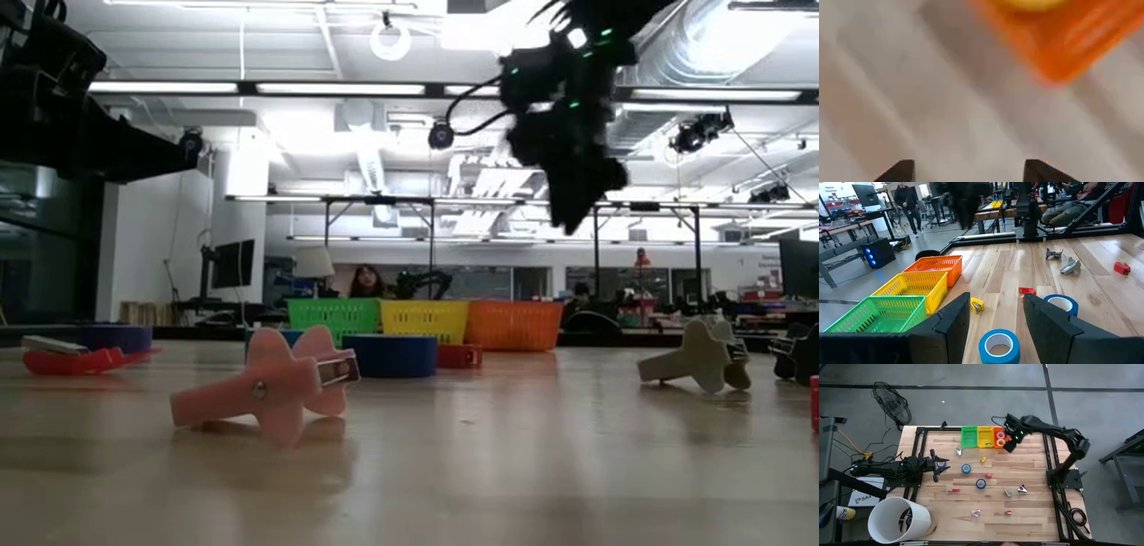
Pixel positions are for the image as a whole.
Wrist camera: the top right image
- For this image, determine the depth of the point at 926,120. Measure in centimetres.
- Estimated at 25 cm.
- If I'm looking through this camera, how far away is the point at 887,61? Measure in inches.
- Roughly 9 in.
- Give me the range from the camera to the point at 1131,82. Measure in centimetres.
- 24 cm.
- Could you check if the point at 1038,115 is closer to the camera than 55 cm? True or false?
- true
